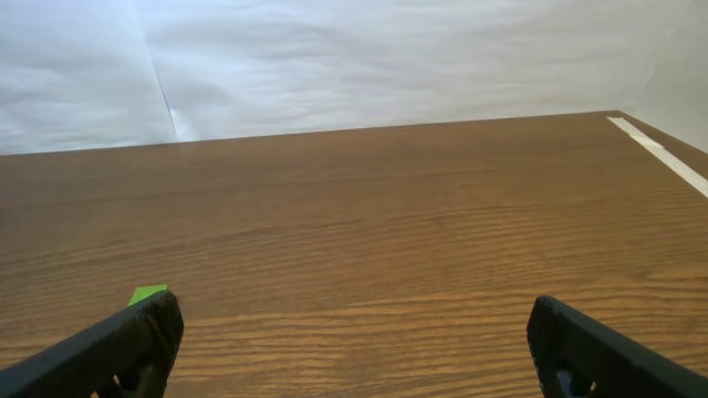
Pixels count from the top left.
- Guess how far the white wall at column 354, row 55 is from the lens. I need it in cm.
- 56.4 cm
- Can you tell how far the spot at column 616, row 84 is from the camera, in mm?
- 632 mm
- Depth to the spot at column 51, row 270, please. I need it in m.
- 0.366 m
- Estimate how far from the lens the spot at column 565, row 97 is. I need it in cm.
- 63.6 cm
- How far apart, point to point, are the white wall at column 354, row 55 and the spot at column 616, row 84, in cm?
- 46.9 cm
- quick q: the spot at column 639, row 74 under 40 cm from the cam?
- no
